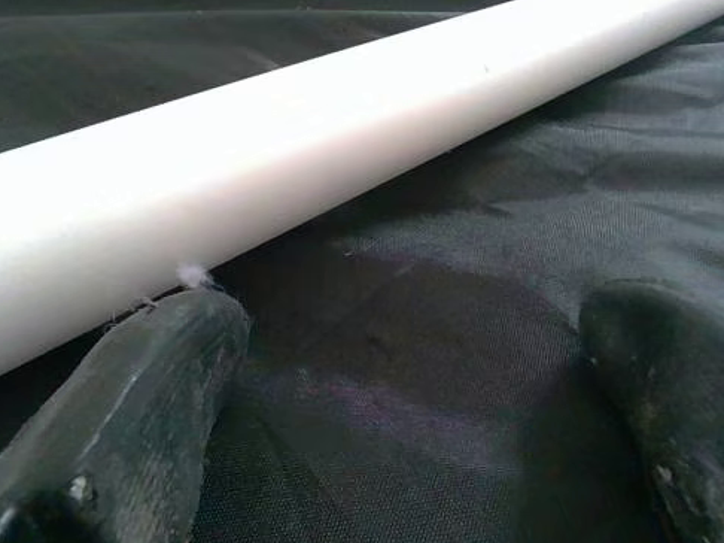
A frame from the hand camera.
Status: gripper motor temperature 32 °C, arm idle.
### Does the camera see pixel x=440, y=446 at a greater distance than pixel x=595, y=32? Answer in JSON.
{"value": false}

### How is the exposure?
The top of the white bar is overexposed, while the dark areas are rather dim.

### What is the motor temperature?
32 °C

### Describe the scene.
A long, smooth white bar runs diagonally across the upper part of the view, resting over wrinkled black fabric. Two worn, dark gripper fingers reach in from the lower left and lower right. A bit of pale fluff sits by the tip of the left finger.

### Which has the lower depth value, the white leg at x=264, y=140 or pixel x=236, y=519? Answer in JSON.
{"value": "pixel x=236, y=519"}

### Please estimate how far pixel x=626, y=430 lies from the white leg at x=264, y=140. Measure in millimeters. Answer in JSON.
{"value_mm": 80}

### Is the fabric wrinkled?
Yes, it is.

